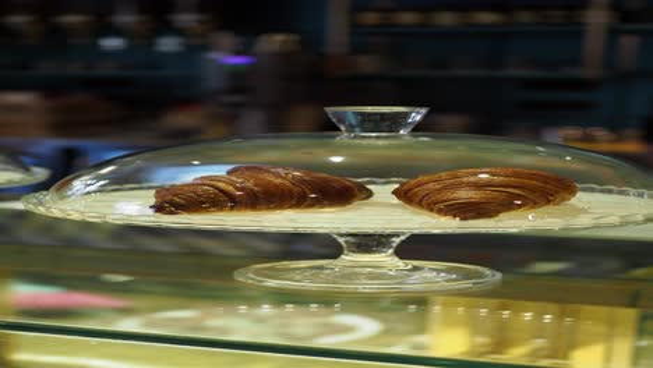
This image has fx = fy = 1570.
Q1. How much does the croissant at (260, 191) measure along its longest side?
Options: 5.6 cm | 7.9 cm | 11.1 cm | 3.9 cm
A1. 11.1 cm

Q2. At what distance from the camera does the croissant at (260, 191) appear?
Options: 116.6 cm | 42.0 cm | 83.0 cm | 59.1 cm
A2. 83.0 cm

